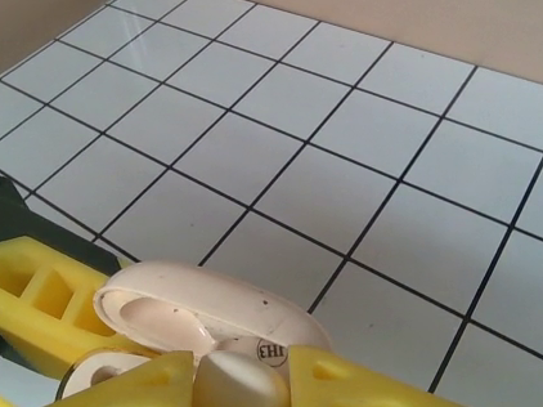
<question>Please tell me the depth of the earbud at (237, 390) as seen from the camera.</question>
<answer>It's roughly 86 mm from the lens.</answer>
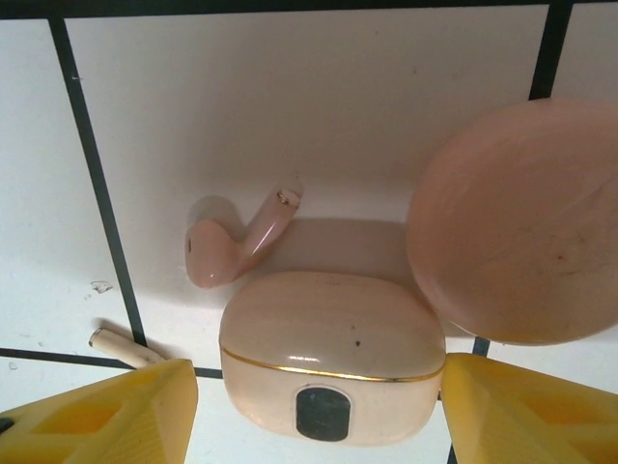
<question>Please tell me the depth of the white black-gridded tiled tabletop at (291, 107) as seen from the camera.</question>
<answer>It's roughly 81 mm from the lens.</answer>
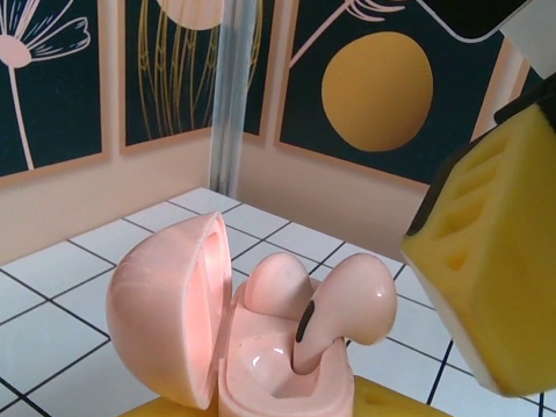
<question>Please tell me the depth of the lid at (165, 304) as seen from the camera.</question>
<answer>It's roughly 78 mm from the lens.</answer>
